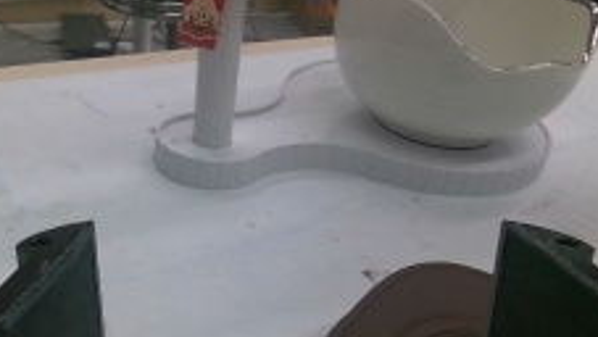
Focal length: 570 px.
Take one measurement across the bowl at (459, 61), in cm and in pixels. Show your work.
Actual span: about 13.3 cm
Edges: (335, 42), (594, 42)
Apparent span = 594 - 335 = 259 px
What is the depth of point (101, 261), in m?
0.233
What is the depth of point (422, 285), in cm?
19.8
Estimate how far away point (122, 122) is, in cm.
33.4
